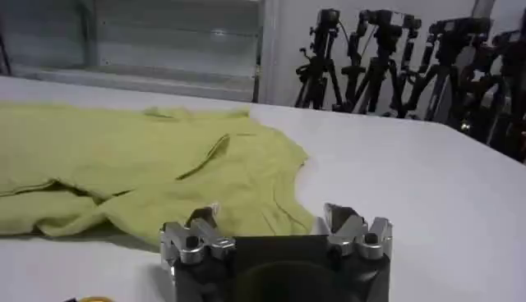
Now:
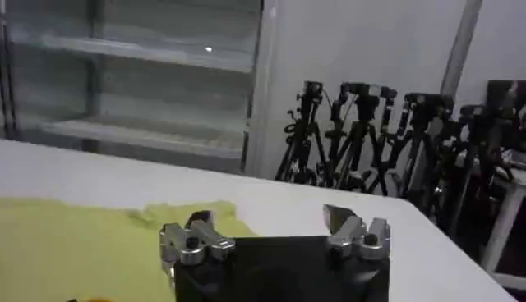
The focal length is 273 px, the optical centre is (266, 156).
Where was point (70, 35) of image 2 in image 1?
out of view
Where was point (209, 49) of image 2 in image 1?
out of view
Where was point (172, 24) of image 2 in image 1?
out of view
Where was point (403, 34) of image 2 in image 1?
out of view
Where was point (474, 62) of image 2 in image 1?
out of view
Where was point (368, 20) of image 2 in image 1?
out of view
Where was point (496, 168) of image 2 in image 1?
out of view
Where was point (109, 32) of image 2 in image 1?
out of view
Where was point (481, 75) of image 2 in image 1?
out of view
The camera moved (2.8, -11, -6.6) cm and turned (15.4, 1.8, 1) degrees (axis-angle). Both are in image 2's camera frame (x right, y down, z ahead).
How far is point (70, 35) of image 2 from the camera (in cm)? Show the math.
Same point in image 1: out of view, so can't triangulate
Depth by eye ~ 130.1 cm
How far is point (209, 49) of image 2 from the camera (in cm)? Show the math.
Same point in image 1: out of view, so can't triangulate
Depth by eye ~ 147.2 cm
